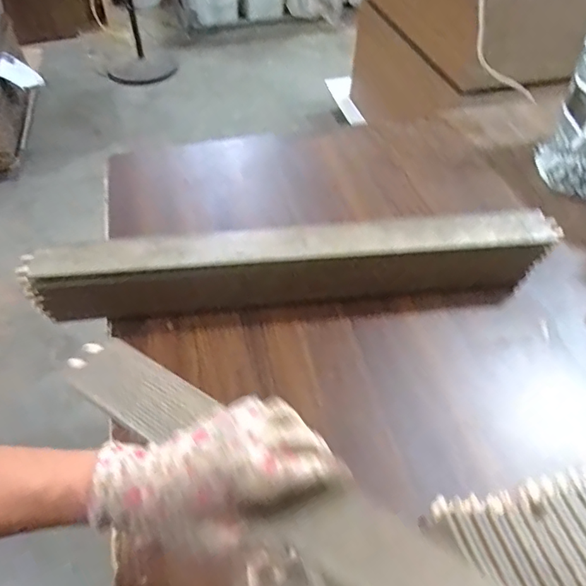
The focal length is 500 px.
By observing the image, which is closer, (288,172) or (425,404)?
(425,404)

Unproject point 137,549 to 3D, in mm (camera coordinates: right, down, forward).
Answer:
(-147, 242, 469)

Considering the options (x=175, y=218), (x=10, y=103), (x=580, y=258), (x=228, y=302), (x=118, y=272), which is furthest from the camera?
(x=10, y=103)

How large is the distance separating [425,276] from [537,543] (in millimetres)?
331

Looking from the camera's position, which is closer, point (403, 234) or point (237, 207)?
point (403, 234)

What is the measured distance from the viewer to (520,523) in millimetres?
447

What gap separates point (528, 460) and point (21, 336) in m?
1.511

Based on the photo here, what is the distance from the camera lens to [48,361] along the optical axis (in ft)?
5.147

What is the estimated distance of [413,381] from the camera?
595 millimetres

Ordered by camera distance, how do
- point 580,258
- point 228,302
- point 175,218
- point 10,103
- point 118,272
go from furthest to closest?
point 10,103 → point 175,218 → point 580,258 → point 228,302 → point 118,272

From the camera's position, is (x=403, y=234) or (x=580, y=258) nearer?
(x=403, y=234)

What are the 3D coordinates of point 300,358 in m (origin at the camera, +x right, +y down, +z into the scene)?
(0.010, 0.079, 0.603)

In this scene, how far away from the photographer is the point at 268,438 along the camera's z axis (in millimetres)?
332

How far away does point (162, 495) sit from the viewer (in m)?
0.308

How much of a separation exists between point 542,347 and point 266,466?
464 mm

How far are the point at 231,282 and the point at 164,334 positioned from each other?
10.8cm

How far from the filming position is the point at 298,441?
0.338 meters

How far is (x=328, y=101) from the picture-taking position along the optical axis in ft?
8.668

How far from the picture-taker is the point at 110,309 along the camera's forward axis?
0.622 meters

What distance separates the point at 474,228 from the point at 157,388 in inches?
17.13

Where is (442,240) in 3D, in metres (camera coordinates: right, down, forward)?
(0.185, -0.065, 0.617)

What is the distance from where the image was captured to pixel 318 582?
1.186ft

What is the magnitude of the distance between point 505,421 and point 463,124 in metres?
0.619
